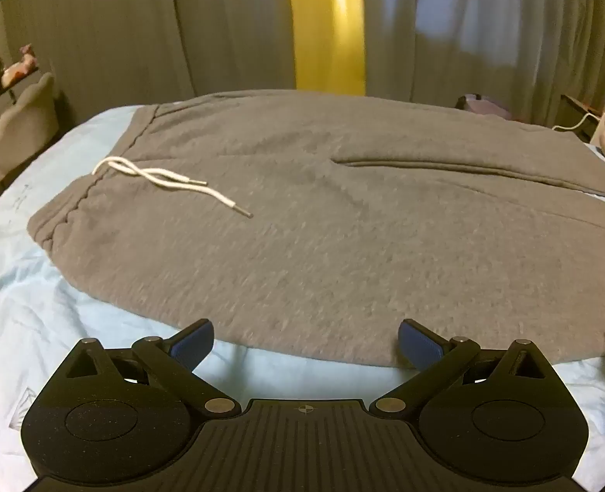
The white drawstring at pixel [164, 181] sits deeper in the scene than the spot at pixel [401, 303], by 89 mm.
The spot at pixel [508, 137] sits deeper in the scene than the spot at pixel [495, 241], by 152 mm.
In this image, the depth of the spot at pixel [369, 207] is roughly 268 mm.
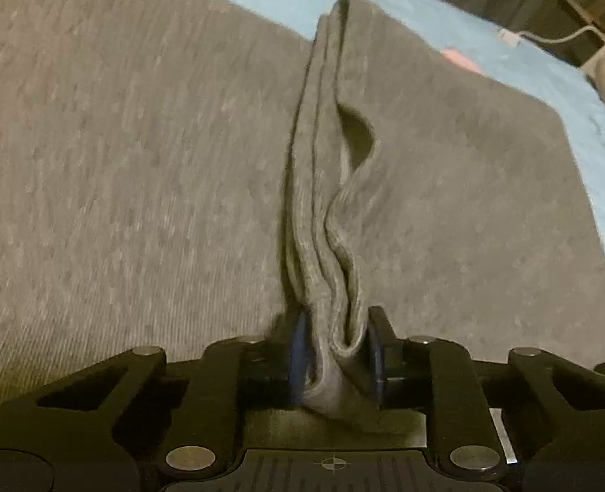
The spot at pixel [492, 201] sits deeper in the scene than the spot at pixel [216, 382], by 155 mm.
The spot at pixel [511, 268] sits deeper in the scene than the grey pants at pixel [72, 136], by 53 mm.
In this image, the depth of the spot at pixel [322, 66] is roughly 239 mm.
